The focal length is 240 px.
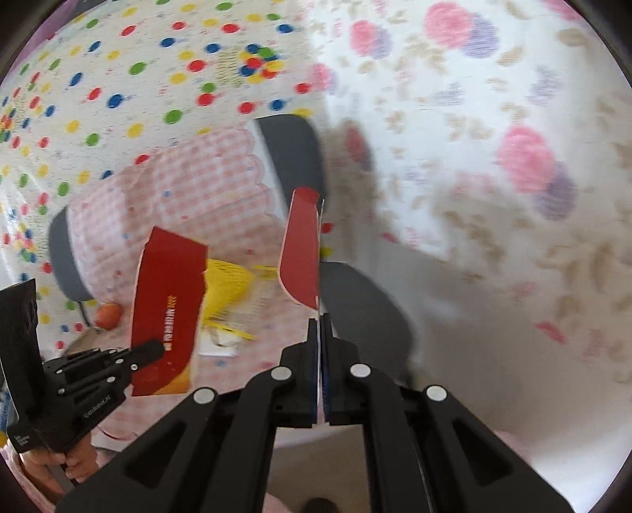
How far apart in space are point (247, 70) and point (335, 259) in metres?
0.748

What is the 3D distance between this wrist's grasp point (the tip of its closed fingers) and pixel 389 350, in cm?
20.1

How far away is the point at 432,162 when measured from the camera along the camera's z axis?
424 mm

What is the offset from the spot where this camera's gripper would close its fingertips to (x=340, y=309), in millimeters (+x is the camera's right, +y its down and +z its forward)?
(38, 33, 250)

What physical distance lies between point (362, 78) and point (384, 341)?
0.607 meters

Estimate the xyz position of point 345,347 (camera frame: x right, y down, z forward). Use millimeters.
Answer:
(12, 33, 94)

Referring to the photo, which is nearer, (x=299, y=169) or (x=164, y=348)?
(x=164, y=348)

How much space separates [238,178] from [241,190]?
2.6 cm

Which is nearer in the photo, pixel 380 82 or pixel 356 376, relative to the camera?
pixel 356 376

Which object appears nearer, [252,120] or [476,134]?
[476,134]

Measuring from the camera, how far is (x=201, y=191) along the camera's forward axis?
467mm

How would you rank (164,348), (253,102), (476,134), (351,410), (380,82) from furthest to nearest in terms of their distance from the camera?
(253,102) → (380,82) → (476,134) → (164,348) → (351,410)

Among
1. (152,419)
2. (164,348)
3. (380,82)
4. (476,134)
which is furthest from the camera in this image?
(380,82)

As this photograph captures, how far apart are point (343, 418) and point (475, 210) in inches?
17.64

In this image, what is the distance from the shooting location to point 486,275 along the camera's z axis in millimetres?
395

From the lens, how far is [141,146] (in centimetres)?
49.6

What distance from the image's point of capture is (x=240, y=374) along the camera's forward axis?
0.299 m

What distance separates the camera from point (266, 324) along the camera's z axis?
0.387 meters

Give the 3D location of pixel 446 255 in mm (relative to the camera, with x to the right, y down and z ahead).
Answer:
(290, -24, 487)

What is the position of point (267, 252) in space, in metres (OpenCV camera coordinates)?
(-0.109, -0.031, 0.547)

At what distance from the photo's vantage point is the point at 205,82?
498 mm

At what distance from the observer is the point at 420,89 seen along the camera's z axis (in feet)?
1.168

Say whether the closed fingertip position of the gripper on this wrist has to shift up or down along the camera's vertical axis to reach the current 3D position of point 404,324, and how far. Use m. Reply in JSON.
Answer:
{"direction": "down", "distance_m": 0.046}

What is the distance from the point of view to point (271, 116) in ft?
1.583

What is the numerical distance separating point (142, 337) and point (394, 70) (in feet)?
2.049

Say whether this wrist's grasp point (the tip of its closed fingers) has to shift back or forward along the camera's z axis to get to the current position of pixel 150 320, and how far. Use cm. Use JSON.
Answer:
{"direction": "forward", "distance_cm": 4.6}

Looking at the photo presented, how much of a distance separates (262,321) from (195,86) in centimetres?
66.8
